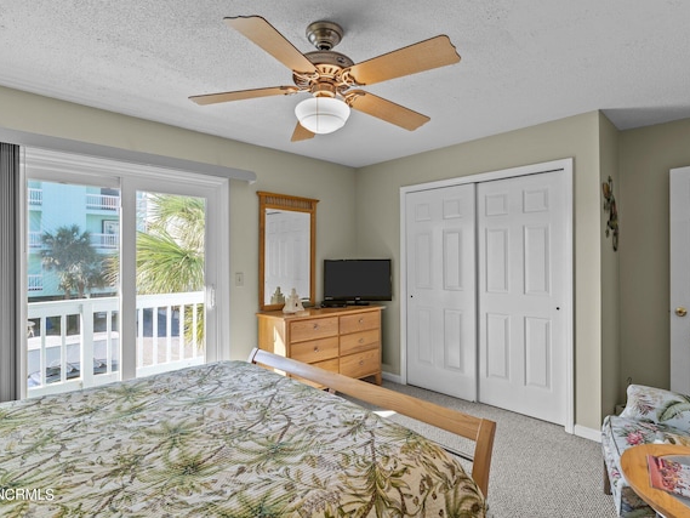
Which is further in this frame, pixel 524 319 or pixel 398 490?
pixel 524 319

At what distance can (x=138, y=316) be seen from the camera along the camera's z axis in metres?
3.15

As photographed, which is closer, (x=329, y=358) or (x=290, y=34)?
(x=290, y=34)

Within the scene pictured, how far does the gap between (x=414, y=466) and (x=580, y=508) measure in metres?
1.53

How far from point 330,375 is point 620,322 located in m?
2.81

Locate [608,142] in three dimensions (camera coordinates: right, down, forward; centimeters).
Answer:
(202, -90, 318)

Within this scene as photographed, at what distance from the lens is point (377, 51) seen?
2.10 m

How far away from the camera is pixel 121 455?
49.2 inches

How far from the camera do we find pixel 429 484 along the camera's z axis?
4.08 feet

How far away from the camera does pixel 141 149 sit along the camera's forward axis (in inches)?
120

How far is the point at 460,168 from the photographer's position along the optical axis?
3.80 m

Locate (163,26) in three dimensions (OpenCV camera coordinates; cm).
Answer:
(-84, -108, 185)

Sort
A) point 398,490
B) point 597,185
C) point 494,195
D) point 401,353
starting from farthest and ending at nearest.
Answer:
point 401,353 → point 494,195 → point 597,185 → point 398,490

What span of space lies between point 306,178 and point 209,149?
1101 millimetres

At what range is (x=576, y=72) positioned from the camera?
2.37 m

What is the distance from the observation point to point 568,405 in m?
3.14

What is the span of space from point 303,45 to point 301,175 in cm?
217

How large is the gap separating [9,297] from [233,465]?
84.2 inches

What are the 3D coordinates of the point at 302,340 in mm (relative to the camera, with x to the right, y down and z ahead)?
(-375, 713, 3543)

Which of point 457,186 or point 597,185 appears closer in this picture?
point 597,185

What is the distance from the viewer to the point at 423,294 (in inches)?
163

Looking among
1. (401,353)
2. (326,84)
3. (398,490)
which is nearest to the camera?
(398,490)

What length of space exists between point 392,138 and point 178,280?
7.28ft
